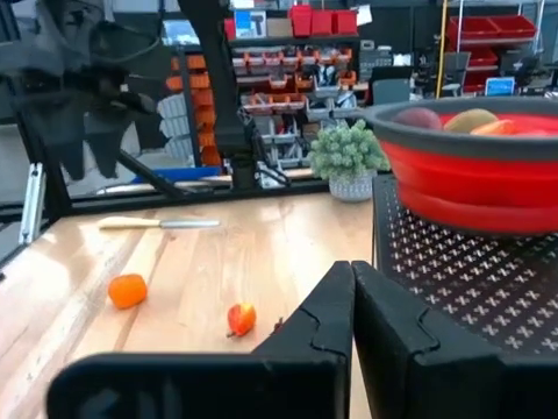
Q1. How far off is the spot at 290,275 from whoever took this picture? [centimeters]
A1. 49.4 centimeters.

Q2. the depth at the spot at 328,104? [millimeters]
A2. 2276 millimeters.

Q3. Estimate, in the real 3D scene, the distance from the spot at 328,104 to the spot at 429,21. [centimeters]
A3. 310.9 centimeters.

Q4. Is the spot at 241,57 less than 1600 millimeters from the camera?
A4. Nope.

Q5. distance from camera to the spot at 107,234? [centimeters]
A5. 67.1 centimeters.

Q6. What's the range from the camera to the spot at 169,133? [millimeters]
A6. 2896 millimeters.

